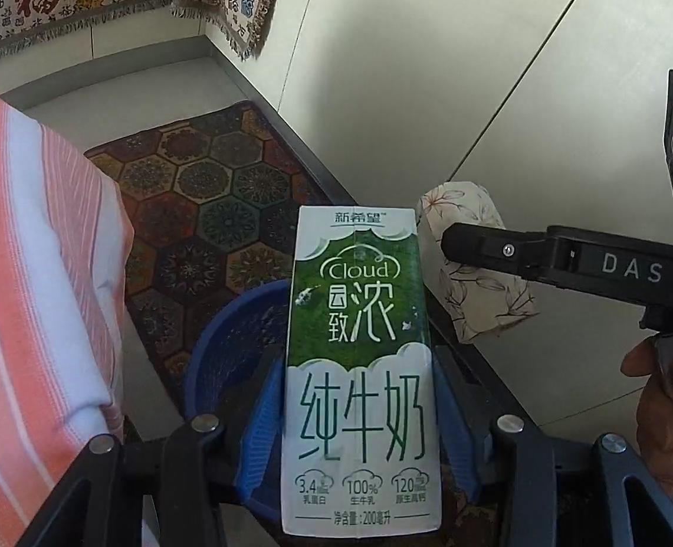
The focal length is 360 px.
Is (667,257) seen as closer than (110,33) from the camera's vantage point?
Yes

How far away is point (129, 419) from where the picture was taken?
1.515 feet

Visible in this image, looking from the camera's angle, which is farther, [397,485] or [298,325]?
[298,325]

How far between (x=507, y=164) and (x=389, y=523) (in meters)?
0.423

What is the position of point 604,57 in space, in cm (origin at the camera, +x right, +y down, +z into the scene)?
(27.0, -21.7, 24.1)

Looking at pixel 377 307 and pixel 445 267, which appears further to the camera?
pixel 445 267

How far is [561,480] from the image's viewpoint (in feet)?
0.194

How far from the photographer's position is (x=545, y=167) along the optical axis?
1.179 feet

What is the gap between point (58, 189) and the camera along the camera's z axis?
0.148 meters

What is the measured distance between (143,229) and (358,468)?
0.661m

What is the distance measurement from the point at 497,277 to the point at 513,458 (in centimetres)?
10.9

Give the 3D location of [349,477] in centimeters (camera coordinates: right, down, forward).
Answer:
(0.3, 6.0, 9.5)

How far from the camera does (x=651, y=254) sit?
78mm

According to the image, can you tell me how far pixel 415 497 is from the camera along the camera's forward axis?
0.091m

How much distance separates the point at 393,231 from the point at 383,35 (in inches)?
18.01

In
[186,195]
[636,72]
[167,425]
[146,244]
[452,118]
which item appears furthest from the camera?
[186,195]

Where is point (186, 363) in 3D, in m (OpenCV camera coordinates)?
(-0.243, 0.146, 0.536)

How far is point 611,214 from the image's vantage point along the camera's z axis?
316 millimetres

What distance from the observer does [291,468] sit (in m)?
0.096

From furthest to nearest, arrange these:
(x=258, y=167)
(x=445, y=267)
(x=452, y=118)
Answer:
(x=258, y=167)
(x=452, y=118)
(x=445, y=267)

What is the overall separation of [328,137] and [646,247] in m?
0.629

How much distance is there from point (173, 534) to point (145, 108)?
3.242 feet

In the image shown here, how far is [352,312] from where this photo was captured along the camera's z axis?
0.390ft
